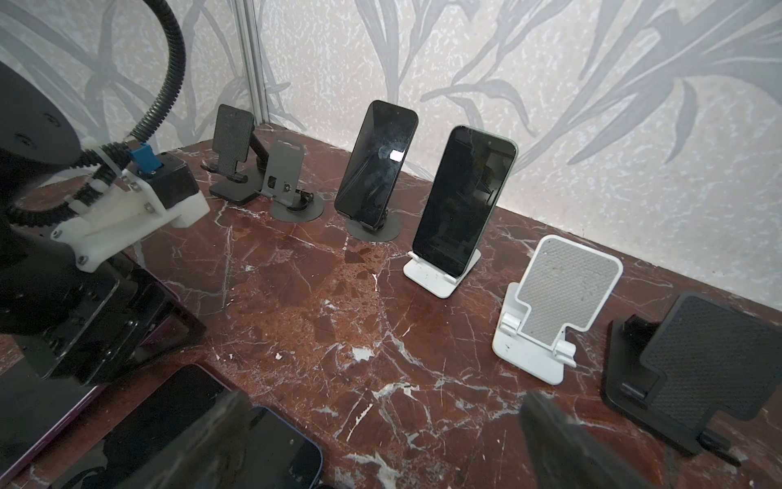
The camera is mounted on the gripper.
The forward offset of the dark phone at (x=377, y=165) from the gripper's fingertips along the gripper's pointing direction is 30.4 centimeters.
The arm's lateral step to align the jaws with the bare white stand at (x=558, y=305) is 16.2 centimeters right.
The gripper is lined up with the small grey stand at (x=283, y=169) once it moves 14.1 centimeters left and 0.6 centimeters up.
To aim the arm at the dark phone at (x=377, y=165), jog it 1.0 centimeters left and 1.5 centimeters up.
Along the gripper's pointing direction, the white folding stand at (x=432, y=275) lies ahead of the fingertips by 22.7 centimeters.
Distance from the claw tips to the green-edged phone at (x=461, y=199) is estimated at 24.0 centimeters.
Distance from the claw tips to the grey round stand at (x=366, y=235) is estimated at 31.5 centimeters.
